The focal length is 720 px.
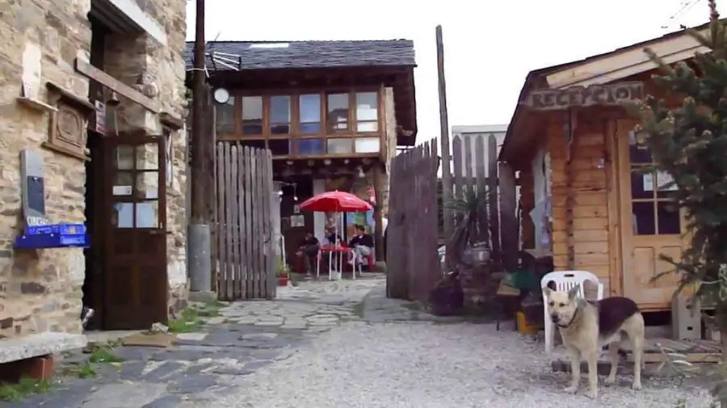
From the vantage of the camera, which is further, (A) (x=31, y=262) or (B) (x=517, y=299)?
(B) (x=517, y=299)

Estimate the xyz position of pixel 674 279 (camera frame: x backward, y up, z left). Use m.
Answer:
(-7.04, -0.74, -3.05)

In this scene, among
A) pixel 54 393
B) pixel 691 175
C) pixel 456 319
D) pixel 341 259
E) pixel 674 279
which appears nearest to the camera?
pixel 691 175

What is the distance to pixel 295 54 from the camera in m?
19.8

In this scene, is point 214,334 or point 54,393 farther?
point 214,334

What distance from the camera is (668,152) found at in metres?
3.48

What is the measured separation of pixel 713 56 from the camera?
3.50 meters

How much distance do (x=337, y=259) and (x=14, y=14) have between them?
41.3 feet

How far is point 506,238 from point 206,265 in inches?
167

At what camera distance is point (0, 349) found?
185 inches

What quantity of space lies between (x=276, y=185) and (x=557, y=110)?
545 inches

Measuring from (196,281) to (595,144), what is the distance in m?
5.84

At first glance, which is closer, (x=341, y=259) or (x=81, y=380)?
(x=81, y=380)

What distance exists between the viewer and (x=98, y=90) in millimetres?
7570

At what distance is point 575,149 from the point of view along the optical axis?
711 cm

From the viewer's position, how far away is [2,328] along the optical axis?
5016 mm

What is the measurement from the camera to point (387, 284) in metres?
11.2

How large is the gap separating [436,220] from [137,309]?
400cm

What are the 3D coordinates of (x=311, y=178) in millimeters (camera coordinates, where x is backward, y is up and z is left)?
(-20062, 701, 1458)

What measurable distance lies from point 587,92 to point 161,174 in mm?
4334

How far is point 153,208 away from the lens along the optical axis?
7801mm

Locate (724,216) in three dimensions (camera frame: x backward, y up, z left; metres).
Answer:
(-3.44, -0.06, -1.74)

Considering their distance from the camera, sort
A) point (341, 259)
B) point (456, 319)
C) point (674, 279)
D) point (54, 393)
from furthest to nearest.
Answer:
1. point (341, 259)
2. point (456, 319)
3. point (674, 279)
4. point (54, 393)
